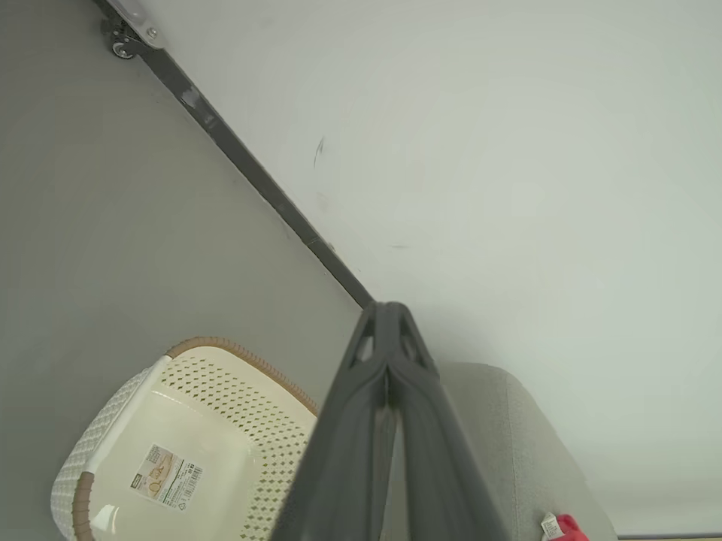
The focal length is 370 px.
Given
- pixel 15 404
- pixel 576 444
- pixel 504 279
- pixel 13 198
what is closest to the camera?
pixel 15 404

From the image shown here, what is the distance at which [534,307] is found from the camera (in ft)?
2.847

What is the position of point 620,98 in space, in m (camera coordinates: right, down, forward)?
(0.421, -0.283, 0.557)

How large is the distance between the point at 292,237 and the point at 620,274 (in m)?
0.748

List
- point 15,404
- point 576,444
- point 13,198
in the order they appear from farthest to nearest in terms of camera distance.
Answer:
point 576,444
point 13,198
point 15,404

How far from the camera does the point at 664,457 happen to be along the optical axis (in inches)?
44.07

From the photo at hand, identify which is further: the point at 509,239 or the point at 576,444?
the point at 576,444

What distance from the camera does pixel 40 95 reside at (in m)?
0.546

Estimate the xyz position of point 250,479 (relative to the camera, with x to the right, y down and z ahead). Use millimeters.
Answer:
(-176, 334, 575)

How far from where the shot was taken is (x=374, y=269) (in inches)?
36.30

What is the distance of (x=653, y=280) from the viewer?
2.408ft

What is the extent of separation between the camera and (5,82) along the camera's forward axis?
0.513 meters

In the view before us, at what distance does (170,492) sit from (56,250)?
0.356 metres

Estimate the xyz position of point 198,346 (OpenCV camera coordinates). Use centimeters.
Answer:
(-18.5, 8.8, 42.6)

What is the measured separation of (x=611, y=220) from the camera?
68.6 centimetres

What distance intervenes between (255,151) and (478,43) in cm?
48.0

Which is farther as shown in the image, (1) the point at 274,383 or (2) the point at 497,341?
(2) the point at 497,341

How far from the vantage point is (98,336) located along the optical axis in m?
0.501

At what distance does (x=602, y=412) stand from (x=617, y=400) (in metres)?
0.077

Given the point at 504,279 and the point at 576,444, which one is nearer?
the point at 504,279

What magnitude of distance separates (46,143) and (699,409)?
1593mm

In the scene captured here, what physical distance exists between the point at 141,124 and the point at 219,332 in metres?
0.389

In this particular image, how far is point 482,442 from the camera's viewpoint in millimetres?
635
